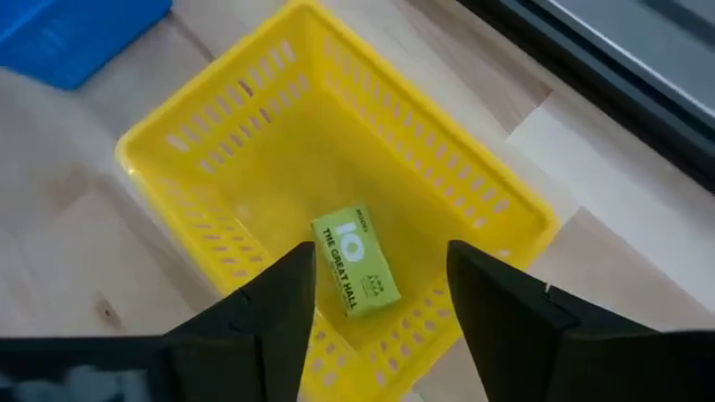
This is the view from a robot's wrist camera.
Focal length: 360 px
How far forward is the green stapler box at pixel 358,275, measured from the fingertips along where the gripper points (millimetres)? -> 55 millimetres
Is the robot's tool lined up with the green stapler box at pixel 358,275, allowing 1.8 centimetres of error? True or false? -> false
